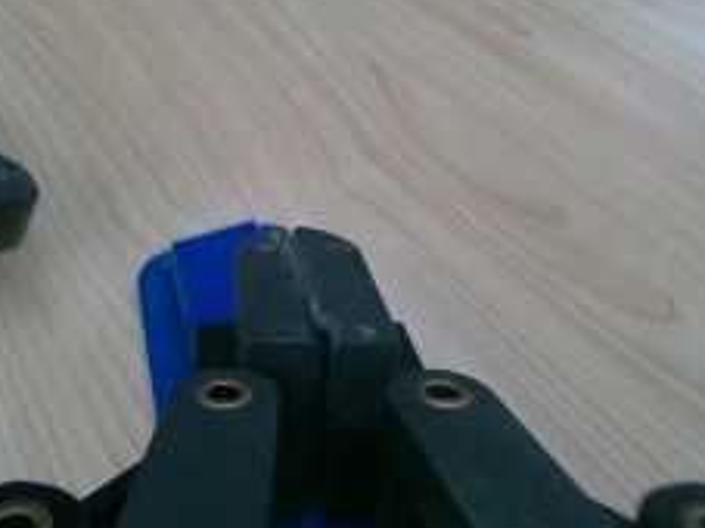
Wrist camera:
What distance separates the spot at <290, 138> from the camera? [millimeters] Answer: 240mm.
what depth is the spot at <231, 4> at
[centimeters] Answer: 29.3cm.
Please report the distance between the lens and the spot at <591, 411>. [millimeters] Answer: 180mm.
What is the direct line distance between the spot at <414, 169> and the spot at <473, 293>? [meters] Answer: 0.052m.
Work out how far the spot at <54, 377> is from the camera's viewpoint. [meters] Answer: 0.180m.
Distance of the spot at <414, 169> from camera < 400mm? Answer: Yes.
